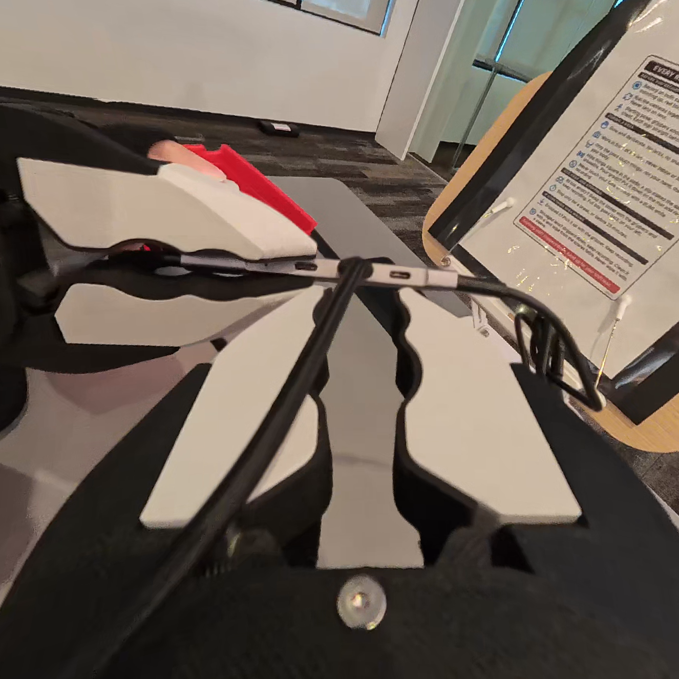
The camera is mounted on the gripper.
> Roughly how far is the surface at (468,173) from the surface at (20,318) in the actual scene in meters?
0.434
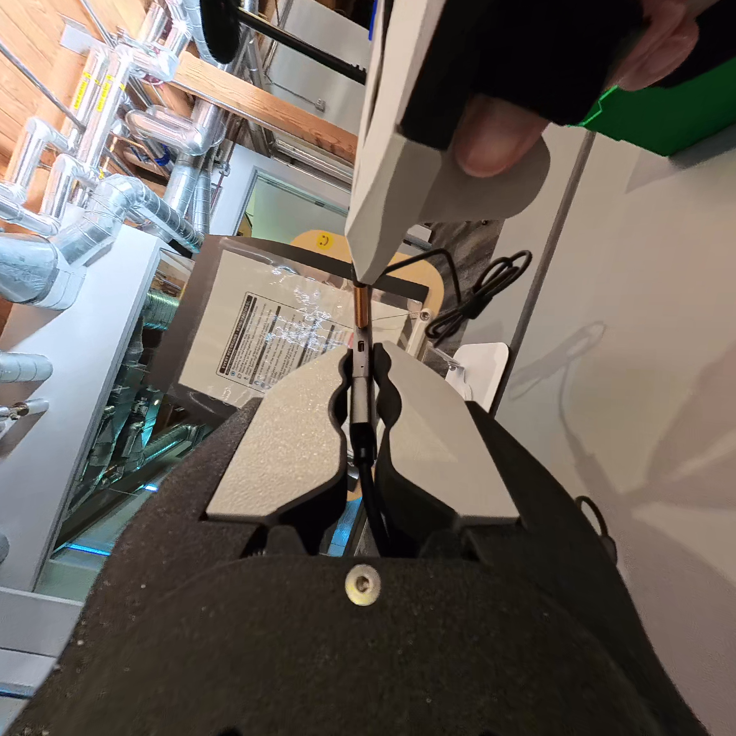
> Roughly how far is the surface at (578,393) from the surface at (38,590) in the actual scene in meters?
3.973
